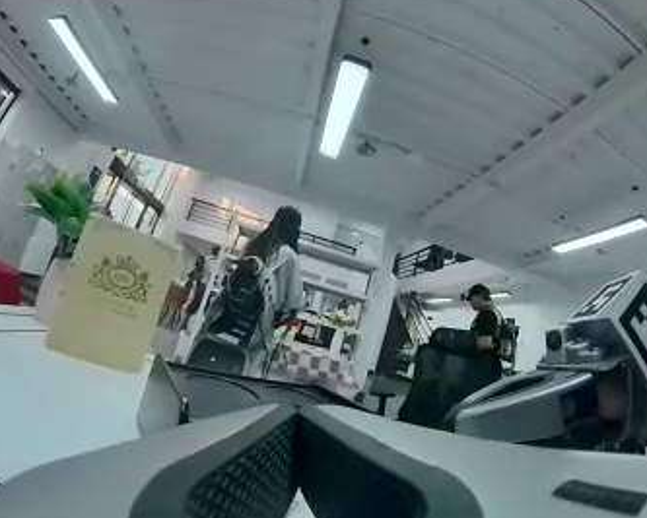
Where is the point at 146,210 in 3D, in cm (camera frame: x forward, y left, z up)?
(436.8, 294.4, 80.7)

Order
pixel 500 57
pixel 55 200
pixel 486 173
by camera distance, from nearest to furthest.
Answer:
pixel 55 200 < pixel 500 57 < pixel 486 173

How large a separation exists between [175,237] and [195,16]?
134.44 inches

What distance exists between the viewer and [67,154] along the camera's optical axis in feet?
11.146

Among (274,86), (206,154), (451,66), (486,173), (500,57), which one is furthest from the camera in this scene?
(206,154)

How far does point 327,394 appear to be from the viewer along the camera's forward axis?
1.335ft

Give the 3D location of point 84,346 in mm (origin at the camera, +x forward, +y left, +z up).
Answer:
(365, 367, -139)

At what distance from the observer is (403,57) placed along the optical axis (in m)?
1.927

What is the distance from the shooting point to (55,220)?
426 mm

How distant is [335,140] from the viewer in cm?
258.3

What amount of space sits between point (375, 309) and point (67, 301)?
12.322 ft

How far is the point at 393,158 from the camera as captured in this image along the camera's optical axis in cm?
320.9

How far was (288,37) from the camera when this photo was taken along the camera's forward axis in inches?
77.37

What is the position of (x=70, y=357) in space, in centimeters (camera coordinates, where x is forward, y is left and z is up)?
(34.7, 38.2, -15.5)

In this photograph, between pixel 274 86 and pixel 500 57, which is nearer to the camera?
pixel 500 57

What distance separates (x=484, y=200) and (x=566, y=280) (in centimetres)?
308.8

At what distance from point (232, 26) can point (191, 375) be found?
8.713ft

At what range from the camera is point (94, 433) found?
0.213 m

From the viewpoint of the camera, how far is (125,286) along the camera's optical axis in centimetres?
40.7

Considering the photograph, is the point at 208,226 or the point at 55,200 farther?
the point at 208,226

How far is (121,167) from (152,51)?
2.486 meters

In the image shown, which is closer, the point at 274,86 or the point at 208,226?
the point at 274,86

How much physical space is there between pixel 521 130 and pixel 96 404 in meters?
3.131
